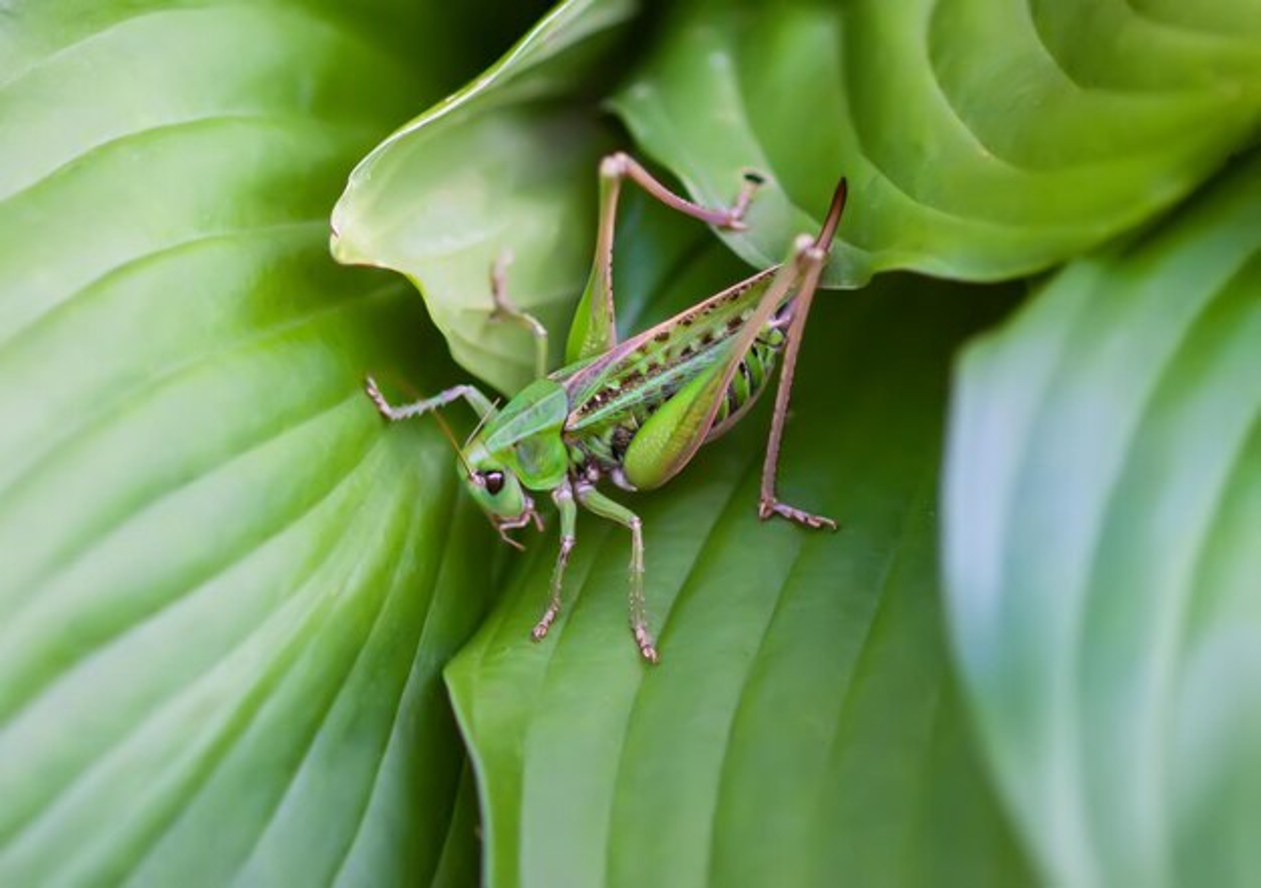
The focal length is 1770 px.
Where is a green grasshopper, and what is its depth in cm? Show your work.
Position in the image: (637, 391)
Endpoints: (492, 520), (843, 202)
Size in pixels = √((843 - 492)² + (520 - 202)²) = 474 px
Real size ≈ 4.0 cm
Distance from the camera = focal length · real size / size in pixels = 1770 · 4.0 / 474 = 14.9 cm
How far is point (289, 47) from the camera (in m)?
0.141
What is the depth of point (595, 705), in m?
0.131
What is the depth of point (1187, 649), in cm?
10.6
